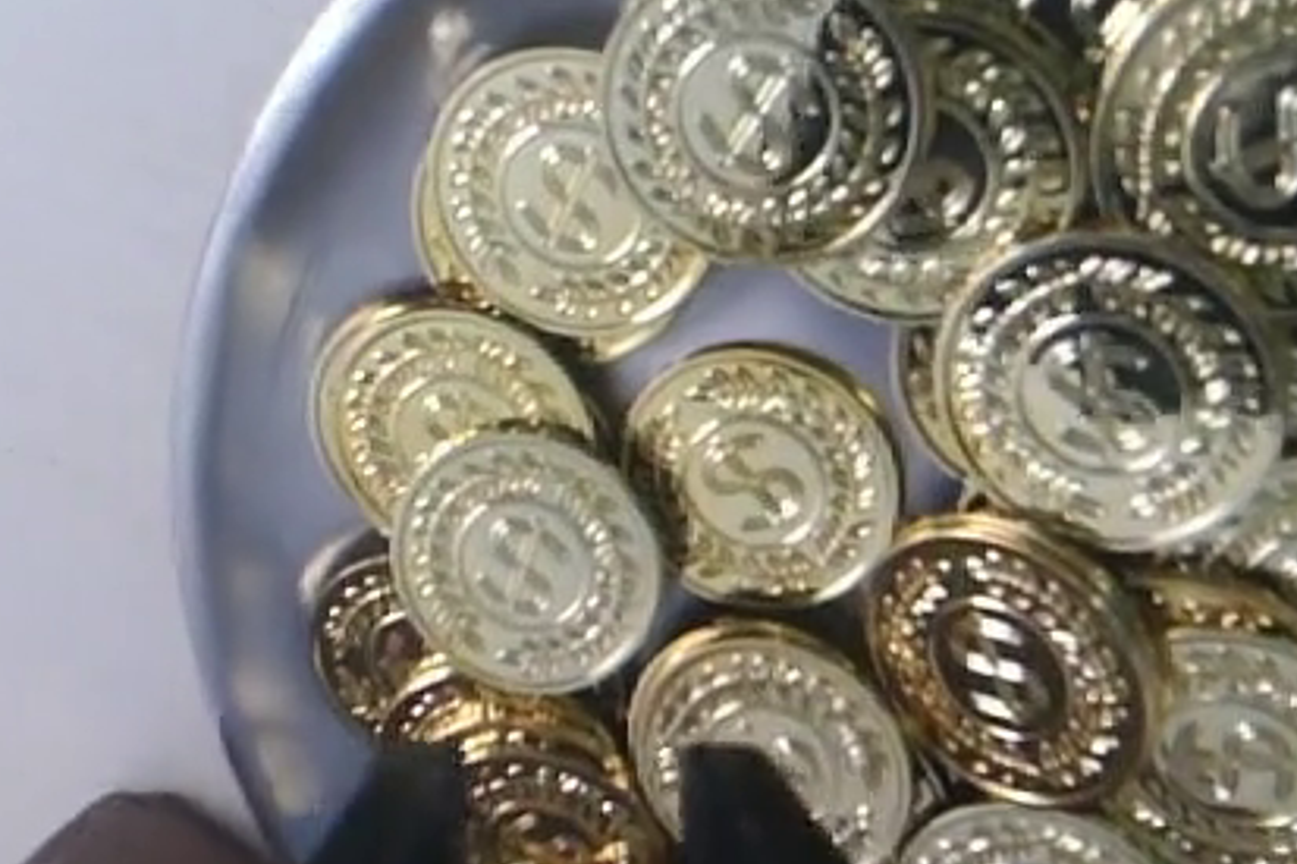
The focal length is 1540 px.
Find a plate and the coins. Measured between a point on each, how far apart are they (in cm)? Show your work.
Plate: pixel (224, 485), depth ~ 19.7 cm
Coins: pixel (1110, 384), depth ~ 15.6 cm
Difference across the image ~ 9.9 cm
Depth difference = 19.7 - 15.6 = 4.1 cm
Total distance = sqrt(difference across the image**2 + depth difference**2) = sqrt(9.9**2 + 4.1**2) = 10.7 cm
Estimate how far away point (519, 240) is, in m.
0.176
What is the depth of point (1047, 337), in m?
0.157
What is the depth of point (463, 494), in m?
0.188
